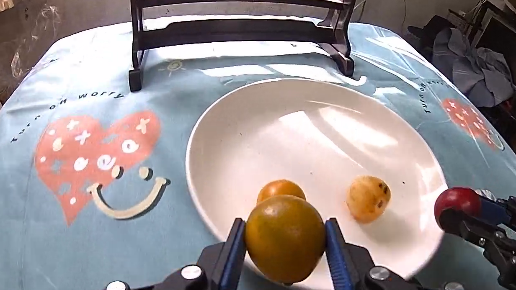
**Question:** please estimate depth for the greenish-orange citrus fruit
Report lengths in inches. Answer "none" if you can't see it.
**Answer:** Approx. 4.1 inches

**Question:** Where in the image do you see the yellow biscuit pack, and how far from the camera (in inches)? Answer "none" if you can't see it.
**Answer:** none

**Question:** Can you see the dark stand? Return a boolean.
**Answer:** True

